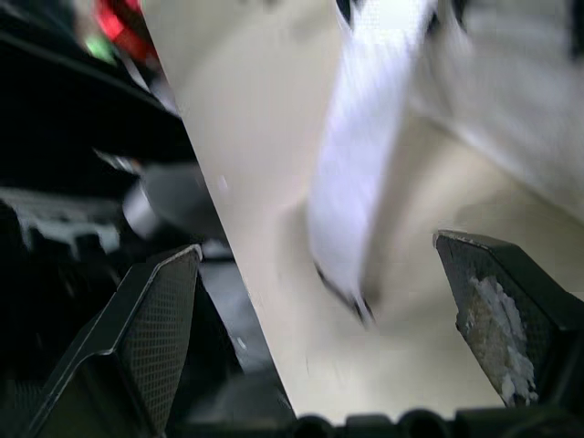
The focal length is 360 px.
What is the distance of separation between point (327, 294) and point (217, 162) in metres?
0.09

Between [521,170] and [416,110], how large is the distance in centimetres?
4.2

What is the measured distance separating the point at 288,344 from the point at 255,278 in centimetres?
3.2

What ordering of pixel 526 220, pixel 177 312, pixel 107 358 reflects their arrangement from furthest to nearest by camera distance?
pixel 526 220
pixel 177 312
pixel 107 358

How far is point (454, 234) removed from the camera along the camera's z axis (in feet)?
0.31

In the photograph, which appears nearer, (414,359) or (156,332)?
(156,332)

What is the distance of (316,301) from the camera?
0.14 metres

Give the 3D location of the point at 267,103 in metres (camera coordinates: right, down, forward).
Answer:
(-0.013, -0.057, 0.174)

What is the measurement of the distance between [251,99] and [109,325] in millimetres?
141

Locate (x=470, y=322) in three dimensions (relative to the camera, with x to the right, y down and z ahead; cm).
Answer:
(4.2, 2.4, 8.4)

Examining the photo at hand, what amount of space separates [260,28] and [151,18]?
3.99 inches

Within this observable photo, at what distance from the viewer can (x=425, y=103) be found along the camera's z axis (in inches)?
5.17

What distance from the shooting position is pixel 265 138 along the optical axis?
17.0cm

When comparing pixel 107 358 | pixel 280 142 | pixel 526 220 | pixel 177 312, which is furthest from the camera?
pixel 280 142

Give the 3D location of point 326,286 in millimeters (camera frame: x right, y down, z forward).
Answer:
(12, 26, 139)

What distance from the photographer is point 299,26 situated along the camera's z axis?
0.573ft

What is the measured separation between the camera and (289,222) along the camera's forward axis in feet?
0.50

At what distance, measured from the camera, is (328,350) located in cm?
13.4

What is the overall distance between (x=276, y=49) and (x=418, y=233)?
0.12m

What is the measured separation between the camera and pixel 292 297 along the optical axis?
145 millimetres

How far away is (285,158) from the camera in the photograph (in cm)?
16.1

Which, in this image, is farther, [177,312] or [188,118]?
[188,118]

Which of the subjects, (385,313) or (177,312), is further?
(385,313)
